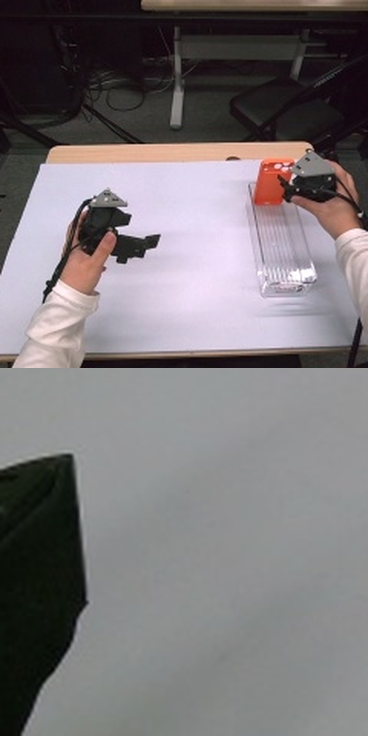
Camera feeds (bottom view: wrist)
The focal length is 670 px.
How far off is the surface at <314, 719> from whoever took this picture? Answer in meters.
0.231 meters
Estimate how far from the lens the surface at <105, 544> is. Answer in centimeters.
25.6 centimeters
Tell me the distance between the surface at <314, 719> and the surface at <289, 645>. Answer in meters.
0.027 meters
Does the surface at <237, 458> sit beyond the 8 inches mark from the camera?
Yep
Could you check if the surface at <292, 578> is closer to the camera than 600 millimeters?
Yep
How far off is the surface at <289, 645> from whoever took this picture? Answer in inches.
9.5 inches
